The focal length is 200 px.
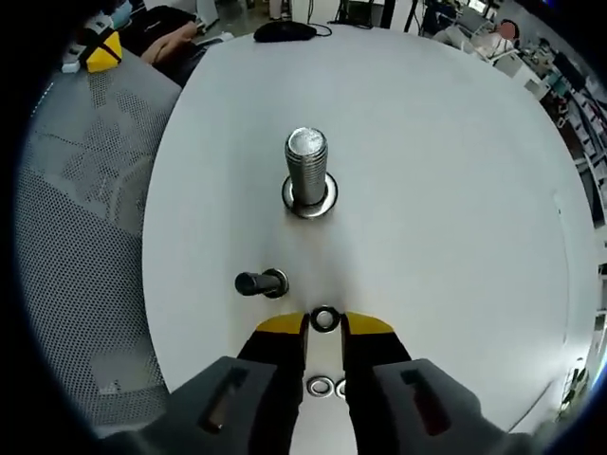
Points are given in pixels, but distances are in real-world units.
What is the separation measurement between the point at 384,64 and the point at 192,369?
42.0 centimetres

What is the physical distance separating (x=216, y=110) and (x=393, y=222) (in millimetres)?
217

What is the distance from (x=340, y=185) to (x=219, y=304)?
0.13 metres

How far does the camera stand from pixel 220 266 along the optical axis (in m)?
0.13

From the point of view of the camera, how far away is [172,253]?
136 millimetres

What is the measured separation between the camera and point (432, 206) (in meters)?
0.15

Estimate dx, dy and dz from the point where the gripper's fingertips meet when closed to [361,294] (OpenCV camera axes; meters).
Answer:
(0.020, -0.009, 0.002)

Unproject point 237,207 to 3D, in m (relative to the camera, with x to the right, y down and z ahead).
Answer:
(-0.060, -0.015, 0.147)

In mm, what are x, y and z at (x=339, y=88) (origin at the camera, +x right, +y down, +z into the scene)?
(27, -155, 186)

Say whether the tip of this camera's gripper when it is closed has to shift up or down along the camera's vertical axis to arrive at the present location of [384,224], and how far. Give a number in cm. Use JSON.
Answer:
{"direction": "up", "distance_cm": 5.7}

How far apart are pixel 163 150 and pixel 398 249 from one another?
0.844 feet

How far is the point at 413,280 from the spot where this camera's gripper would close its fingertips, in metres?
0.06

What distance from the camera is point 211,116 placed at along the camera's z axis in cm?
17.7

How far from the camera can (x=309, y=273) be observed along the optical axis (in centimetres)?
13.4

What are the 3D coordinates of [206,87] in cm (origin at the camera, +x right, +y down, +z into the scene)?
(-15.1, -19.2, 19.7)

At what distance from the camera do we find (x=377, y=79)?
0.20 m

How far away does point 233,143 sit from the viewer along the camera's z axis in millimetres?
164

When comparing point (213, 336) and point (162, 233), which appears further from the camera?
point (162, 233)

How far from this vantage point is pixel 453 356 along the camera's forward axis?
11.2 centimetres

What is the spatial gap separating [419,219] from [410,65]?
0.27 m

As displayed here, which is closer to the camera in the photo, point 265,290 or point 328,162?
point 265,290

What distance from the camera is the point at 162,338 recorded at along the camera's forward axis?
115 millimetres

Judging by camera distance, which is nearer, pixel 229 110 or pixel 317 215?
pixel 317 215

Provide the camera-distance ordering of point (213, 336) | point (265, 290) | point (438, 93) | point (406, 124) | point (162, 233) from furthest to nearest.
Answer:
point (438, 93)
point (406, 124)
point (162, 233)
point (213, 336)
point (265, 290)

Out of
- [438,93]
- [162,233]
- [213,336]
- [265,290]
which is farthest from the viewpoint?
[438,93]

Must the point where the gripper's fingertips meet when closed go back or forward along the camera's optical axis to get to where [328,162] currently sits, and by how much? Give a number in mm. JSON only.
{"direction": "forward", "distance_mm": 29}

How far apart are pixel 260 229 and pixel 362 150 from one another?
107 mm
